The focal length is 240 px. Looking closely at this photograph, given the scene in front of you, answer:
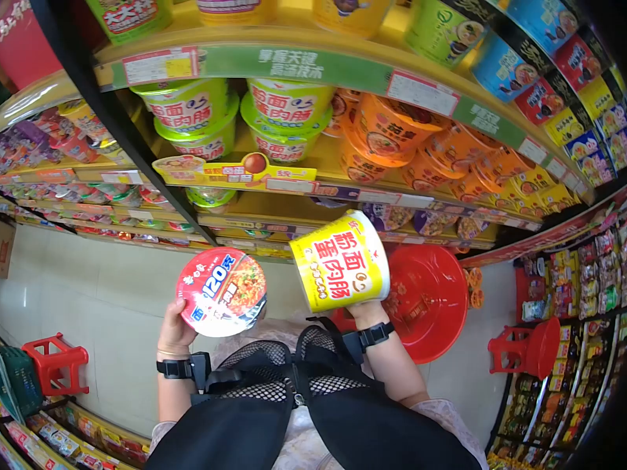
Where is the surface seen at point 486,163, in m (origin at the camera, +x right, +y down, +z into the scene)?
(0.347, -0.134, 0.370)

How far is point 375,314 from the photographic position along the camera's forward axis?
0.417m

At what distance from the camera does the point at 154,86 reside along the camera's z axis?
0.191 meters

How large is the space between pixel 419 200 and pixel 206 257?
43.9 centimetres

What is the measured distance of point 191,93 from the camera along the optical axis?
222mm

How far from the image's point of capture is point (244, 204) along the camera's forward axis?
66.3cm

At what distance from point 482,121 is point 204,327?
0.481 meters

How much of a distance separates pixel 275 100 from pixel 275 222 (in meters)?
0.448

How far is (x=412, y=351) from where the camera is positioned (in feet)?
2.998

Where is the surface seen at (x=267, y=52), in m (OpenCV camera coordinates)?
(-0.038, -0.170, 0.175)

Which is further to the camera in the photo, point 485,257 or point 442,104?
point 485,257

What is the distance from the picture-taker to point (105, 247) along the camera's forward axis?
3.973 feet

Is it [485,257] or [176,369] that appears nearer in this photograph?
[176,369]

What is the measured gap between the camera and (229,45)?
0.539ft

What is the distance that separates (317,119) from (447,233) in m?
0.677

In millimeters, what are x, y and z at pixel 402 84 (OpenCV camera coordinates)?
(98, -154, 203)

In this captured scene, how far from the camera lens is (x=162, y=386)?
290 mm

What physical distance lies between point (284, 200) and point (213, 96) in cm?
41.6

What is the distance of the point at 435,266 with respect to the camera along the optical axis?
3.576 ft

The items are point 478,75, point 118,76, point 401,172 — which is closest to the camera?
point 118,76

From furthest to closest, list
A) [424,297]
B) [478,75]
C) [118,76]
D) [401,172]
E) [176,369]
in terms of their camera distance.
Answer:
[424,297] → [401,172] → [176,369] → [478,75] → [118,76]

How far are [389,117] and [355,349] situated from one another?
0.382 m

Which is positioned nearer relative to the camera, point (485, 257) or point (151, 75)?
point (151, 75)
